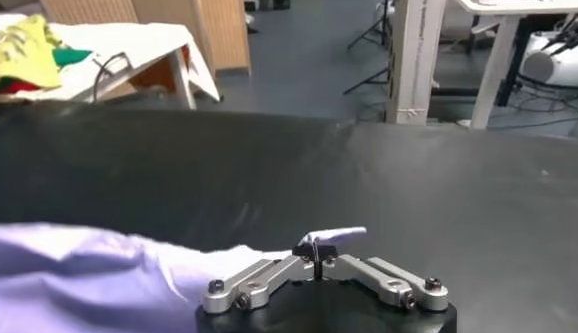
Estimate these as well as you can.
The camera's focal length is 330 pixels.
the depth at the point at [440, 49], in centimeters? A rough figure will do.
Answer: 295
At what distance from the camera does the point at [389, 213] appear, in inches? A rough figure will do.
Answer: 15
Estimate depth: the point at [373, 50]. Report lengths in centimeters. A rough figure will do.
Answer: 309
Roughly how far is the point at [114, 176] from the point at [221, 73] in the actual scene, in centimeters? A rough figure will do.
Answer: 261
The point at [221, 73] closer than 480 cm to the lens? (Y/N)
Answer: Y.
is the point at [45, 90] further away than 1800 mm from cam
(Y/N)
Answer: N.
